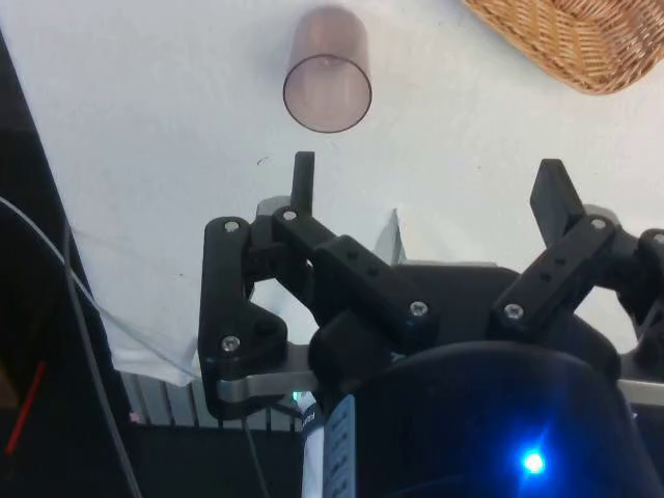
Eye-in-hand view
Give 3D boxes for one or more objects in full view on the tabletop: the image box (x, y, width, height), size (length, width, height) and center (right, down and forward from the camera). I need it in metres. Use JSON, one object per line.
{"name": "translucent plastic cup", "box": [283, 6, 89, 127], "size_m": [0.066, 0.065, 0.100], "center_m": [-0.002, -0.154, 0.520]}

